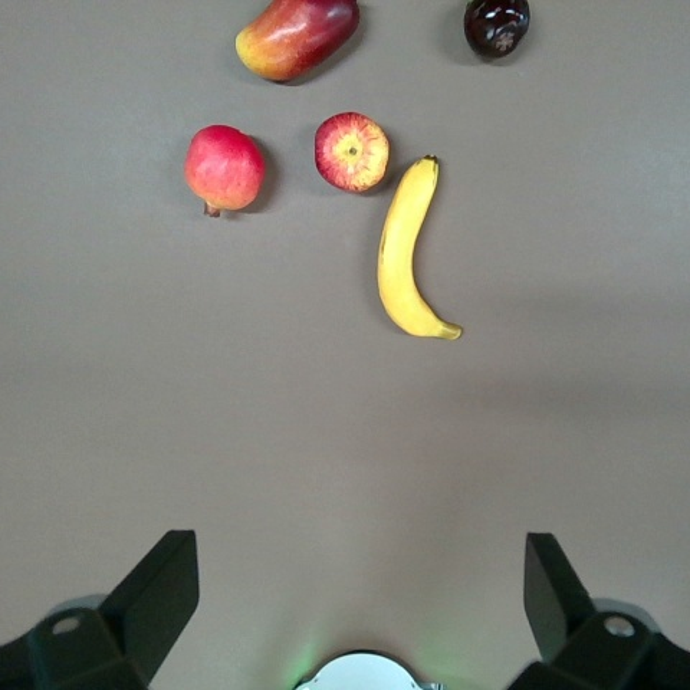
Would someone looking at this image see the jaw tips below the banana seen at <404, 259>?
yes

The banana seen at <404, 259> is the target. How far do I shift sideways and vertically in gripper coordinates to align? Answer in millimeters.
19 mm right / 120 mm up

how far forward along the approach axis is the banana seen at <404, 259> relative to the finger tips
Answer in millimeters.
419 mm

